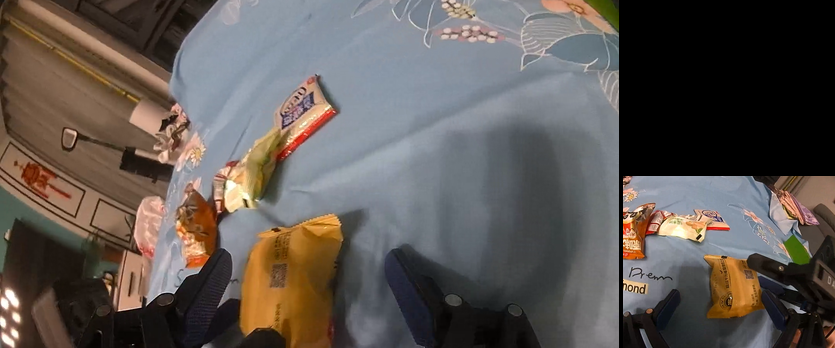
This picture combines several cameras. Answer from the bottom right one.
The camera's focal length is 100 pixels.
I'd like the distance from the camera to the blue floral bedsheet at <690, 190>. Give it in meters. Roughly 0.295 m from the viewpoint.
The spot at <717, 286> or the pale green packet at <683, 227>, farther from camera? That's the pale green packet at <683, 227>.
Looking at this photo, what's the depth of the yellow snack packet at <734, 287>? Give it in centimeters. That's 10.6 cm.
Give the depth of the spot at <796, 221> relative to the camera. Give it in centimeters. Somewhere near 57.2 cm.
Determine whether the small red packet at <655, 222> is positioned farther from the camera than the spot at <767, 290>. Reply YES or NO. YES
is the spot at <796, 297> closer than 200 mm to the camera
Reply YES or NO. YES
